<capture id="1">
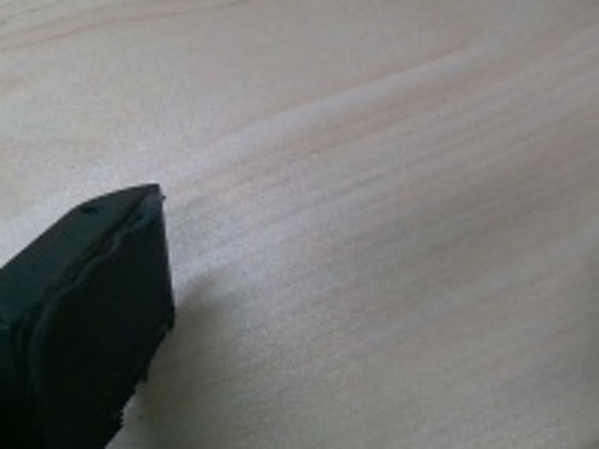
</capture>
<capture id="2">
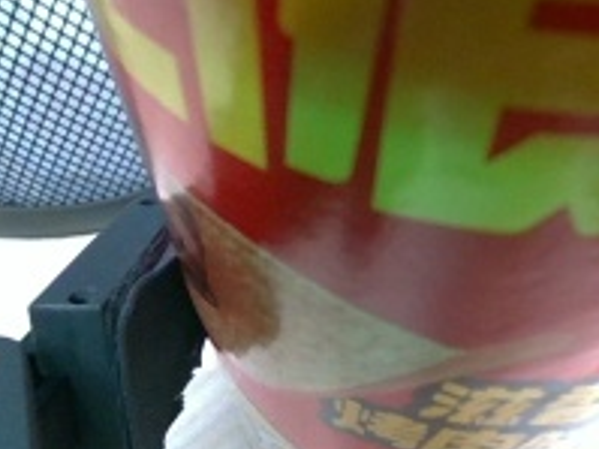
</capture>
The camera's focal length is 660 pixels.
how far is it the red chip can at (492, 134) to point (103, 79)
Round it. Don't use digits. Fourteen centimetres.
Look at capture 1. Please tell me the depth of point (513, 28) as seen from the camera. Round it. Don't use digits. Twelve centimetres.
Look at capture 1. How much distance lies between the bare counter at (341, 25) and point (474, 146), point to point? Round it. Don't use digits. Four centimetres.
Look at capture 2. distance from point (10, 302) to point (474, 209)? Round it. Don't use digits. Nineteen centimetres.
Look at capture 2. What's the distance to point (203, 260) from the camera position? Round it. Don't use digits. Six centimetres.
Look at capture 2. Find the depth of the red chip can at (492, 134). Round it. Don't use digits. Four centimetres.
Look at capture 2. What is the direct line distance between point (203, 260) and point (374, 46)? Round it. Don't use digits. Three centimetres.
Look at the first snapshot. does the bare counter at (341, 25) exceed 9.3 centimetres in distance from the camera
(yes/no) Yes.
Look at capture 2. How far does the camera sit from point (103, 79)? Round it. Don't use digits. Sixteen centimetres.
